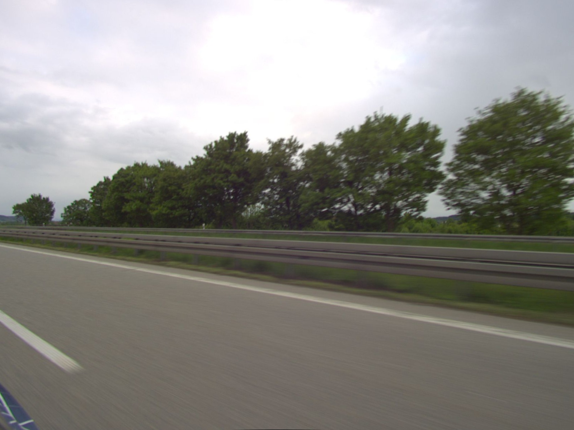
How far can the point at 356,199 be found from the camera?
28386 millimetres

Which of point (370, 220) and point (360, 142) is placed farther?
point (370, 220)

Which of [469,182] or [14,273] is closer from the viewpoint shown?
[14,273]

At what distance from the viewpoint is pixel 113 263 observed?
1219 centimetres

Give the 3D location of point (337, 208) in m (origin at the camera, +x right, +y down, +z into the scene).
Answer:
(4.39, -0.58, 31.12)

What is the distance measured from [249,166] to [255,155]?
252 cm

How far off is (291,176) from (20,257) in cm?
2343

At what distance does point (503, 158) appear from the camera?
23286 mm

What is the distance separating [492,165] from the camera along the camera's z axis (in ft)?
79.2

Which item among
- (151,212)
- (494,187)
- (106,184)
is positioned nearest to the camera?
(494,187)

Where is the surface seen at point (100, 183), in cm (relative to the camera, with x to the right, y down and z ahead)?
(-3420, -566, 6513)

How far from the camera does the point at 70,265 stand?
11.8 metres

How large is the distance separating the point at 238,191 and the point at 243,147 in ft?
18.1

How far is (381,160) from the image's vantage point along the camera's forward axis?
1056 inches

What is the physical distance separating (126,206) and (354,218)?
36.7 m

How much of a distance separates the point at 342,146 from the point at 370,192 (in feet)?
14.6

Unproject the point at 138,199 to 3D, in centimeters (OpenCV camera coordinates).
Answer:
(-2210, -231, 5266)

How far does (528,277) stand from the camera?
5.48 m

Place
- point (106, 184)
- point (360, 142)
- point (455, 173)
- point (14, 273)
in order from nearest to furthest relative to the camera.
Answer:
point (14, 273)
point (455, 173)
point (360, 142)
point (106, 184)

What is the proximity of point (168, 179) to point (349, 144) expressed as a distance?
1111 inches

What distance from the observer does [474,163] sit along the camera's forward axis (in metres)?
25.7

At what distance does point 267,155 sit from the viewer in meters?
35.8

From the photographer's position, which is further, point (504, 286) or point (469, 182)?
point (469, 182)
